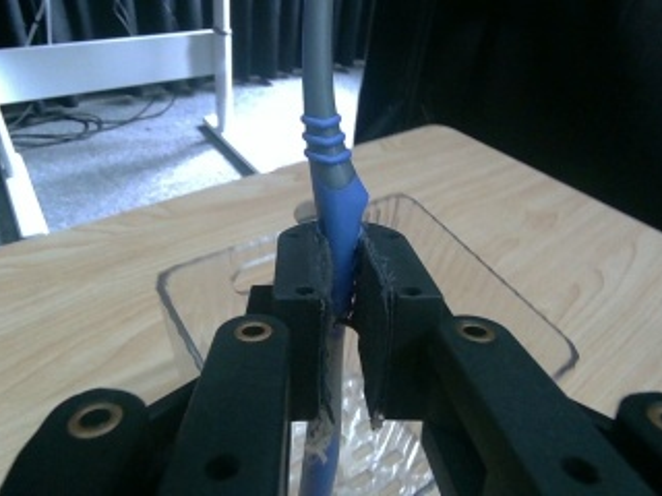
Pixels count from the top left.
the depth at the point at <243, 106>? Answer: Approx. 77.5 in
Is the point at <545, 344> located more distant from the camera compared to the point at <141, 321>? Answer: No
Which is closer to where the photo was taken from, the point at <414, 87> or the point at <21, 344>? Answer: The point at <21, 344>
What's the range from the camera to the point at <441, 404>? Answer: Approx. 2.9 in
Depth estimate for the point at <40, 112>, please. Answer: Approx. 64.4 in
